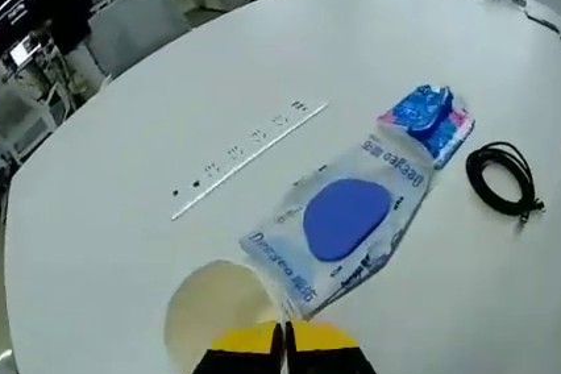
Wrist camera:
Which way, closer to the camera or farther from it, must the blue disc be carried to arrive at the paper cup? -> Closer
To put the blue disc where the paper cup is, should it go right or left in the photo? -> Left
Is the blue disc less broad than 90 millimeters? Answer yes or no. -> Yes
Which side of the image would the thin white strip move toward on its way to the blue disc, the left or the right? -> Right
In this wrist-camera shot, is the blue-and-pink packet to the right or the left of the thin white strip? -> Right
If the blue-and-pink packet is the reference, is the paper cup closer to the camera or farther away? -> Closer
The paper cup is staying where it is; to get the thin white strip there, must it go farther from the camera or closer to it? -> Closer
